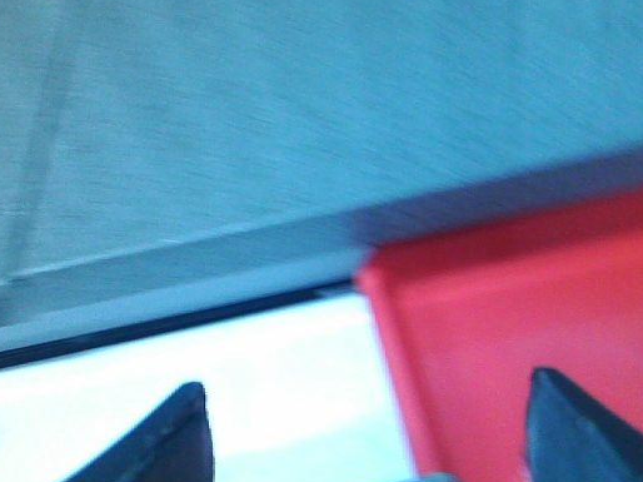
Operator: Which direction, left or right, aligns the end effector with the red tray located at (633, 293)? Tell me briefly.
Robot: Looks like right.
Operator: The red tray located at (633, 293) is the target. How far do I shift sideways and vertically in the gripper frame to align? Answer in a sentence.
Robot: Go 18.0 centimetres right and 10.2 centimetres down.
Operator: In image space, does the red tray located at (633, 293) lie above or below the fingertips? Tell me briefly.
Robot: The red tray located at (633, 293) appears above the fingertips in the picture.
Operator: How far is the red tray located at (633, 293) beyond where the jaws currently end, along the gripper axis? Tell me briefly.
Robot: Roughly 28.9 centimetres ahead of the tips.
